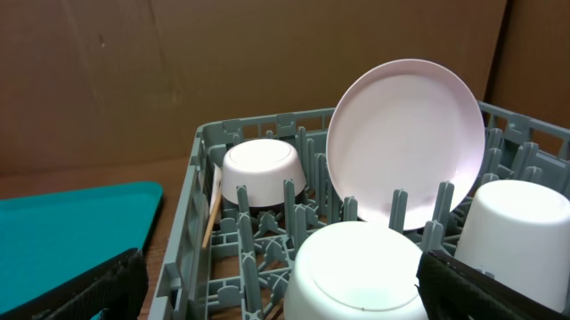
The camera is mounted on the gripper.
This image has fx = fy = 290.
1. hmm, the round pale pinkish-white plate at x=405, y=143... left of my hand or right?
Right.
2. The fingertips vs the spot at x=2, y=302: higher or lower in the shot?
Higher.
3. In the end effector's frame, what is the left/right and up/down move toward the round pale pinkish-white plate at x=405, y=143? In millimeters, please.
137 mm right; 48 mm down.
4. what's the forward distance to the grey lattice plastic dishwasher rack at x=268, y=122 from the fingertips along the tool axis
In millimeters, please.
409 mm.
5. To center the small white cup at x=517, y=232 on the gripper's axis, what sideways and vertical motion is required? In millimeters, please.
163 mm right; 58 mm down.
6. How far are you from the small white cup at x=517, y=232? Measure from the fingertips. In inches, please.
7.7 in.
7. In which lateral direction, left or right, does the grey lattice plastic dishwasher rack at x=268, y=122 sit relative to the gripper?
Left.
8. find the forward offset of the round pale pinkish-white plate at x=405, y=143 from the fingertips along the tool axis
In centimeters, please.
23.2 cm.
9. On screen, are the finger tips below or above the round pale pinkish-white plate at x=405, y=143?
Below.
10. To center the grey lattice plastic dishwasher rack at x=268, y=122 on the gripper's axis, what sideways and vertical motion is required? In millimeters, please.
27 mm left; 79 mm down.
